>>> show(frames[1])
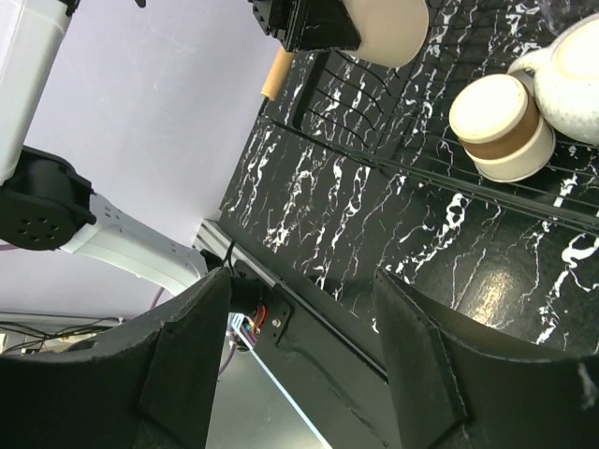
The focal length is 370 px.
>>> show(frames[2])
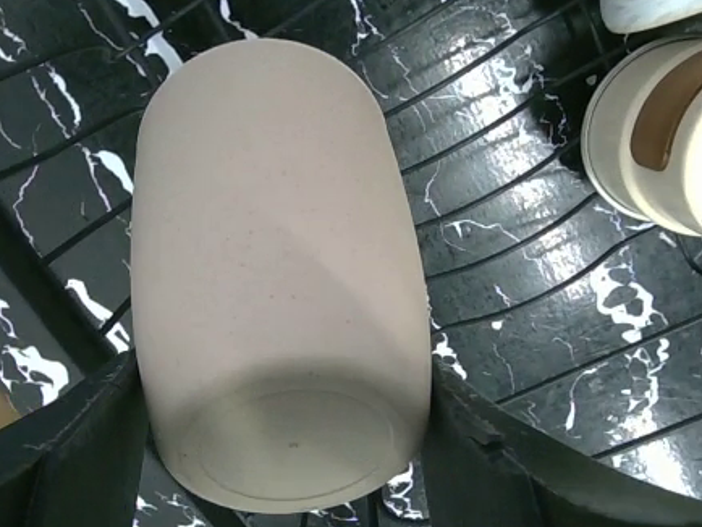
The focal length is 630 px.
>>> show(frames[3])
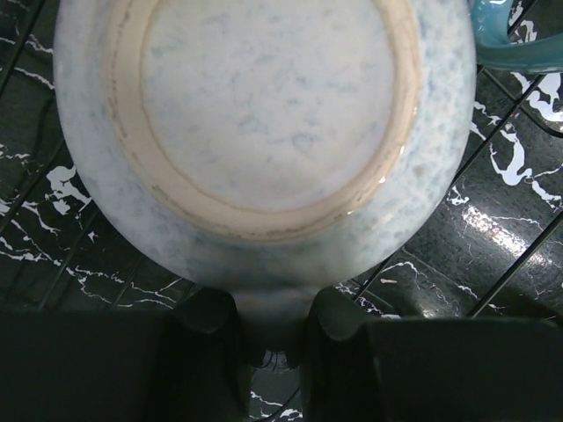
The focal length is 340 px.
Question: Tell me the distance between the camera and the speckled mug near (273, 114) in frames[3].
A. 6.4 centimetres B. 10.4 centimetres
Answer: A

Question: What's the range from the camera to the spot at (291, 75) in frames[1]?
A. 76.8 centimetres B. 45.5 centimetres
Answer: A

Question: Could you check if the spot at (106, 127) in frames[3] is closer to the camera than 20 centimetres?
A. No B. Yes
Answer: B

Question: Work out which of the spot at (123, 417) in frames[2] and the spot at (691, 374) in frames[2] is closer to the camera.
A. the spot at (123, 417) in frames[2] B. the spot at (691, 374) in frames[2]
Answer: A

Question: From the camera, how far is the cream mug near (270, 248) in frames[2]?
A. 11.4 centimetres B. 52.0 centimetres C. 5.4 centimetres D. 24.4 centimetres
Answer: A

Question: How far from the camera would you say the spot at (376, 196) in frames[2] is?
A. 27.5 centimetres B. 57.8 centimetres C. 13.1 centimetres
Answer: C

